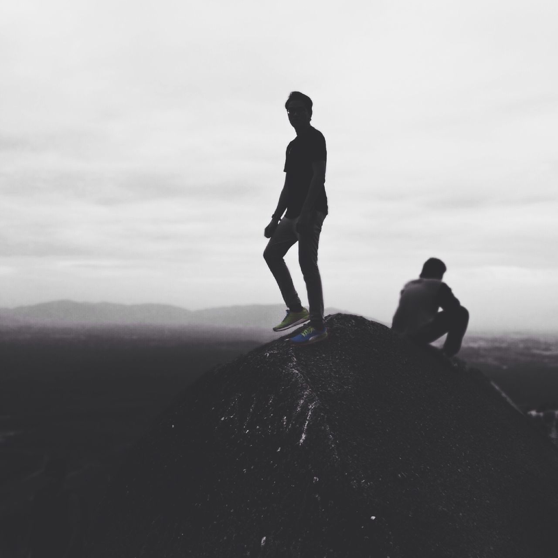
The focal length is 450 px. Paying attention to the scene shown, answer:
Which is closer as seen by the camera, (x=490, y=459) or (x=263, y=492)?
(x=263, y=492)

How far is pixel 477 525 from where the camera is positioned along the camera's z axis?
3.71 metres

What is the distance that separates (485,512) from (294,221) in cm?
330

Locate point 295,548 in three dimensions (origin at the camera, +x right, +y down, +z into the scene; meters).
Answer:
(0.12, 1.94, 3.23)

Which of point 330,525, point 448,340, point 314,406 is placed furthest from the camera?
point 448,340

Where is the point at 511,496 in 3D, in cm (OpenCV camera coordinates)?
(226, 211, 435)

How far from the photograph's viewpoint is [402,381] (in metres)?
4.81

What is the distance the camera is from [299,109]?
467 cm

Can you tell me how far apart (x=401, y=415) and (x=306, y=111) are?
3209 millimetres

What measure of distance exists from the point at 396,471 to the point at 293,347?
1591 millimetres

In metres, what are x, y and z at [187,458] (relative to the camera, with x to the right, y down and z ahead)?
(-0.87, 1.71, 4.25)

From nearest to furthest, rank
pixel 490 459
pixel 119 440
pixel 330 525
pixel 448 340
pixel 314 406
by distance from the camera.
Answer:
1. pixel 330 525
2. pixel 314 406
3. pixel 490 459
4. pixel 448 340
5. pixel 119 440

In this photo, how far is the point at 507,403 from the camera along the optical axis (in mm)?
6434

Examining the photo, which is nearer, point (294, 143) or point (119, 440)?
point (294, 143)

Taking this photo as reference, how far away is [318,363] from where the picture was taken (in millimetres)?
4523

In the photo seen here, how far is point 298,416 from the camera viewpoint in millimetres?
3881

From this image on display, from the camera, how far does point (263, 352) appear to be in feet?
15.8

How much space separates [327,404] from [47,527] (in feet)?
16.2

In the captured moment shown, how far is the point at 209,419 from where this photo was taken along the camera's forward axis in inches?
175

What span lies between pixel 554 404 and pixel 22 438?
49107 millimetres

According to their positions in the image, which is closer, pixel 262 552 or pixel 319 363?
pixel 262 552

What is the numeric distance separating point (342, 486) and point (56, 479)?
5056mm

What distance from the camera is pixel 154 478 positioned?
4.38 metres
